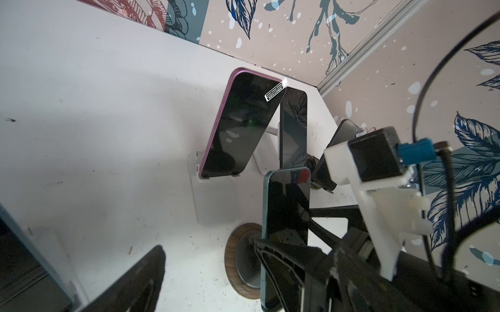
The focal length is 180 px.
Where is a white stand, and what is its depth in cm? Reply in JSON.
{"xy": [214, 194], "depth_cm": 27.9}
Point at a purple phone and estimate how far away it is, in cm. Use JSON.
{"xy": [245, 114], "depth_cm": 20.0}
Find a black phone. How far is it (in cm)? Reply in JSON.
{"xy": [348, 131], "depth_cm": 38.3}
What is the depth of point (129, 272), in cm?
7.3
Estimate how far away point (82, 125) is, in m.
0.23
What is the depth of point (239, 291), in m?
0.23
